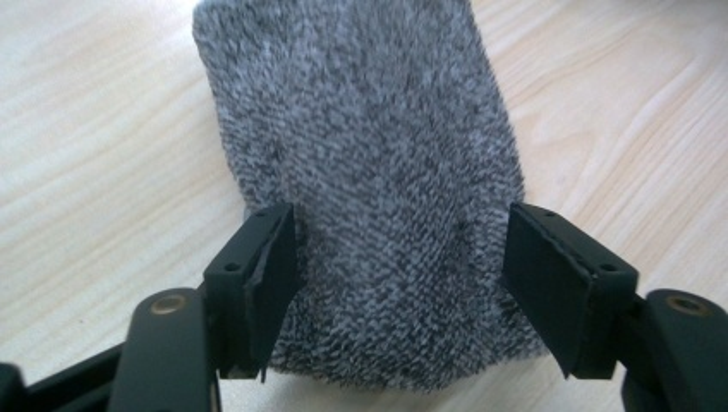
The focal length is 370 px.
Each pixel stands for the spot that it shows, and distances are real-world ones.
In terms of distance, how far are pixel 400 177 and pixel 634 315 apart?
0.050 meters

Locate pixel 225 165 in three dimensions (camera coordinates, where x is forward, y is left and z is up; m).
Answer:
(0.147, 0.055, 0.016)

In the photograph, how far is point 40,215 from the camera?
13.7cm

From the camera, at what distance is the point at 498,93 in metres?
0.115

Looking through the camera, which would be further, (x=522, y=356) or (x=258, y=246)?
(x=522, y=356)

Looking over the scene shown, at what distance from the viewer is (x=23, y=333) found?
121 millimetres

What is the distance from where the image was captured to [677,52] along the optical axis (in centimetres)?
17.3

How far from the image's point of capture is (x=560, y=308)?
0.237 feet

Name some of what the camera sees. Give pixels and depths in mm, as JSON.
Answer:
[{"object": "cloth", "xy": [370, 155], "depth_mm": 84}]

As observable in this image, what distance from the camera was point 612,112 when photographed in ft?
0.523

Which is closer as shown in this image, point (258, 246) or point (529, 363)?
point (258, 246)

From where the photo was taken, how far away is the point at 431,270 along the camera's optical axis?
81mm

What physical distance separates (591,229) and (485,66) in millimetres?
74

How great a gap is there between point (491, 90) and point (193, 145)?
0.375ft

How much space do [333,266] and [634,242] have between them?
12.1cm

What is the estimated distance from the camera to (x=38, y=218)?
13.6 centimetres

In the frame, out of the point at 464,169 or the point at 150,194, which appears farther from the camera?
the point at 150,194

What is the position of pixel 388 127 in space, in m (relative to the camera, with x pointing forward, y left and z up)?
(0.087, -0.006, 0.018)
